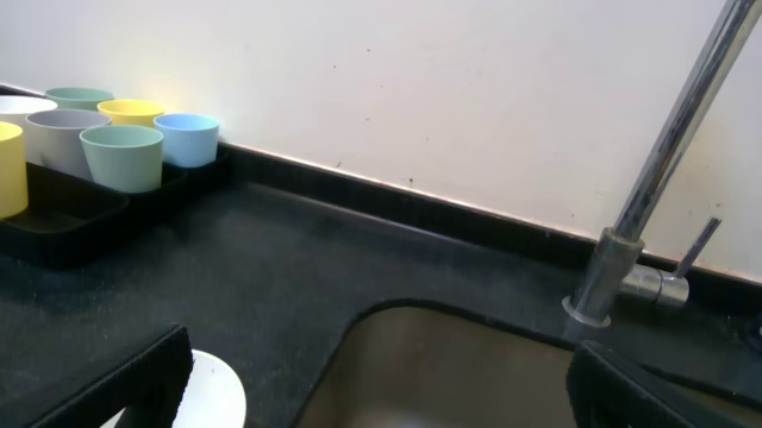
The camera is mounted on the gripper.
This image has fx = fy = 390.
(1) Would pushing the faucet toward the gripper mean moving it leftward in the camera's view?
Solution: yes
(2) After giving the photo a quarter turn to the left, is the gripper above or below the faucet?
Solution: below
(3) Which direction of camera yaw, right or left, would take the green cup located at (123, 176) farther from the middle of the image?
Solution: right
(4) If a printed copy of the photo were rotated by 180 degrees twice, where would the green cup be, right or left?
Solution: left
